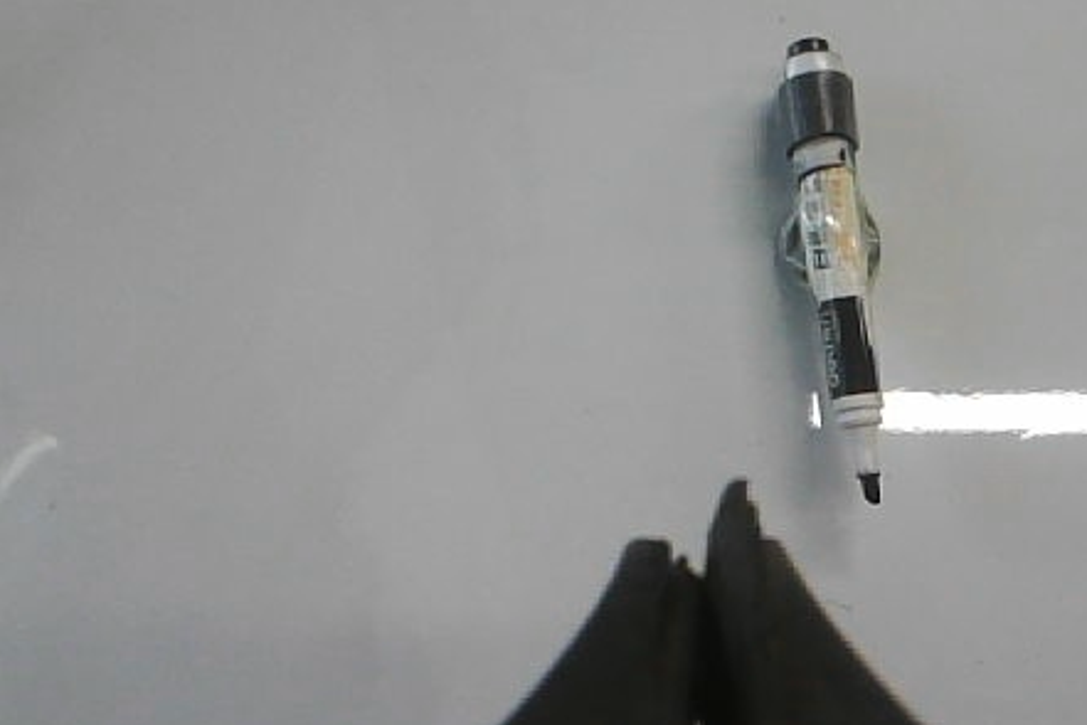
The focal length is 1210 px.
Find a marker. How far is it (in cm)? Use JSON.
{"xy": [831, 220], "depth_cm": 34.5}
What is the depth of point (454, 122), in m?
0.38
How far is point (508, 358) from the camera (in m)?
0.37
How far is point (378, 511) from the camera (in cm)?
36.1
